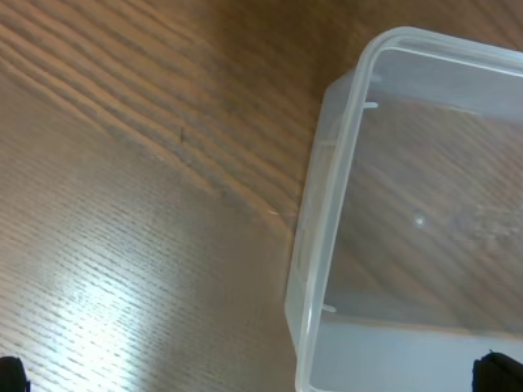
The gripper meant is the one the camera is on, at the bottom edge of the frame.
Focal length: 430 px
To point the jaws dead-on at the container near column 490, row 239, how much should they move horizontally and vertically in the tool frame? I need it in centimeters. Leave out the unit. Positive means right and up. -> [17, -8]
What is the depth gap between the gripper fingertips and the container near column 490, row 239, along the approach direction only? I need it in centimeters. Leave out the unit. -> 21
